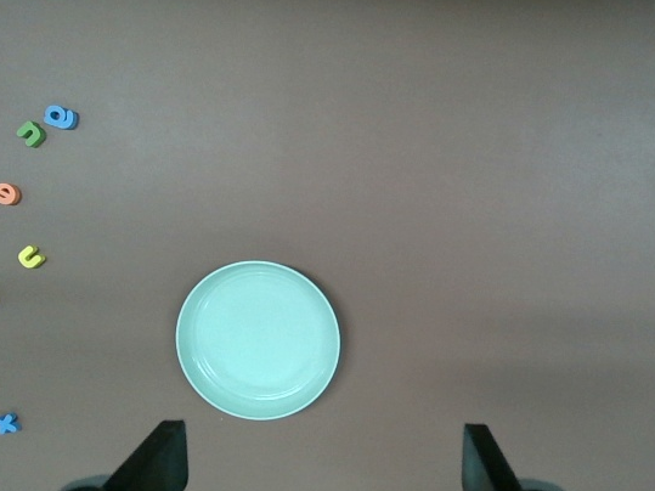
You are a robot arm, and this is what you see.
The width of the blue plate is twenty centimetres.
